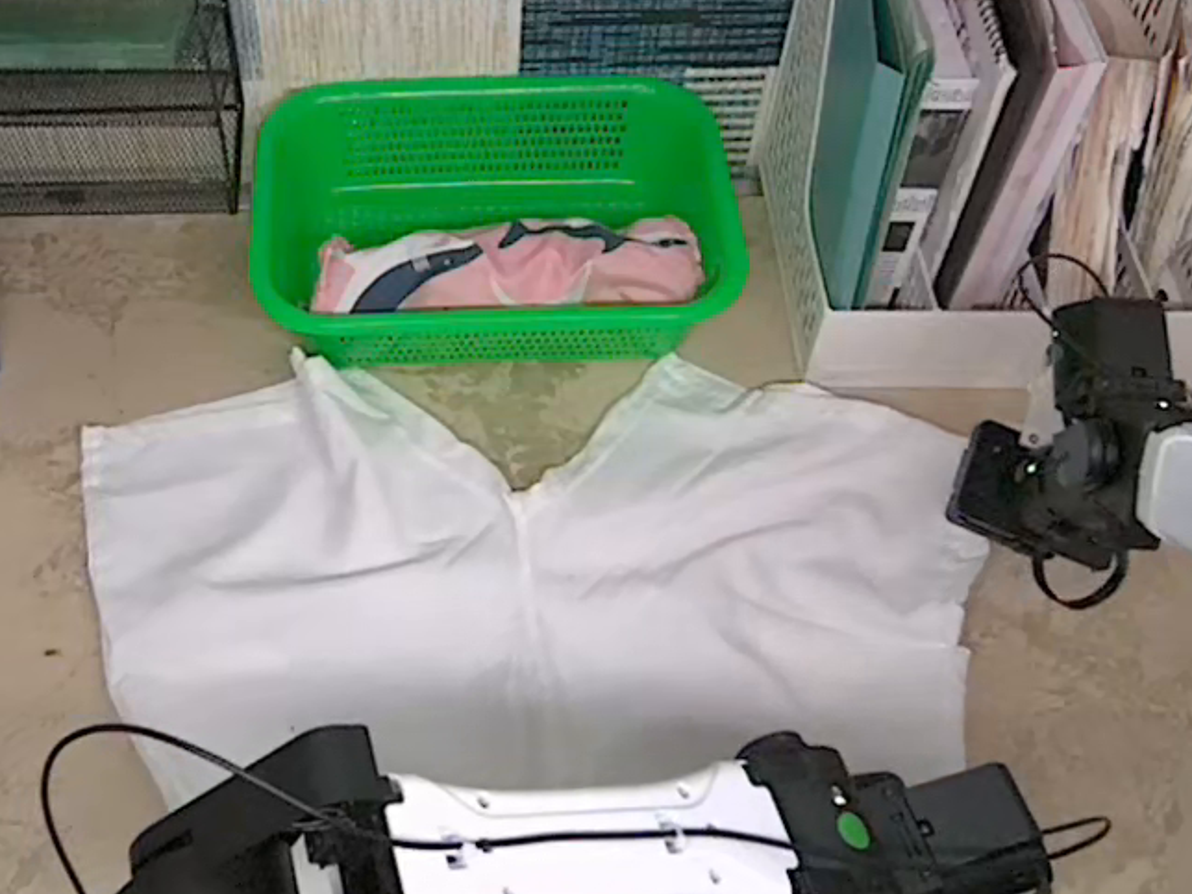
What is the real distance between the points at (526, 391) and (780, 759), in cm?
51.0
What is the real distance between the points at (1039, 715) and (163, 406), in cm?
66.2
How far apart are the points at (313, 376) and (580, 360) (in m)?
0.210
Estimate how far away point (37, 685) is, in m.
0.946
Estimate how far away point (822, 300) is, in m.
1.039
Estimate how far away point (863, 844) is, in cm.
57.9
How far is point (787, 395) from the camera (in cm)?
107.1
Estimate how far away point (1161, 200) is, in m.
1.037
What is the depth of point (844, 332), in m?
1.037
